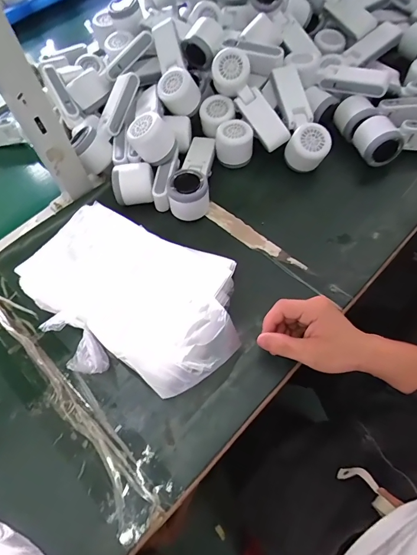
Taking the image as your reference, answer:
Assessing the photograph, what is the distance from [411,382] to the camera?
0.40m

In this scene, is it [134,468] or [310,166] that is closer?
[134,468]

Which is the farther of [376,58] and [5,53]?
[376,58]

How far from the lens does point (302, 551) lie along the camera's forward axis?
47.4 cm

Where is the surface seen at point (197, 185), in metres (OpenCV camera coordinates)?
(-0.016, -0.131, 0.519)

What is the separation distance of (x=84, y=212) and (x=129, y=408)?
0.863ft

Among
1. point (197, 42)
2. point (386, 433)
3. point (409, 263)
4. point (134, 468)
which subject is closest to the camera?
point (134, 468)

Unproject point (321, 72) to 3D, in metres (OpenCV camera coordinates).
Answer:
(0.181, -0.331, 0.587)

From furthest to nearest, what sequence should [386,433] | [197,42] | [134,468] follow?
[197,42], [386,433], [134,468]

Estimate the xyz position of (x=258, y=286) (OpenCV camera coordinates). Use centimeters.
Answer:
(7.1, 1.3, 52.1)

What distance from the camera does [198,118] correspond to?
603mm

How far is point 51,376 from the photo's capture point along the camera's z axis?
44.4 centimetres

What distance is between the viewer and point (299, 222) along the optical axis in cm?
53.4

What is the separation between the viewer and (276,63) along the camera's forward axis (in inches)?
22.26

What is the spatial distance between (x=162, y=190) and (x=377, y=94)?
0.36m

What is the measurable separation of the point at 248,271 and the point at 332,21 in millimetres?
499

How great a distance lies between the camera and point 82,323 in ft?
1.40

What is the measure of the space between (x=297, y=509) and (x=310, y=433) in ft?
0.34

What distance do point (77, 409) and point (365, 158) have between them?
532 millimetres

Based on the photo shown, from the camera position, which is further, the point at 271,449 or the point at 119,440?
the point at 271,449

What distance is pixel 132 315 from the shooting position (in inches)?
16.96

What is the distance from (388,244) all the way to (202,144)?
0.33 m

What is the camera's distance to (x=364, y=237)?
51.2 cm
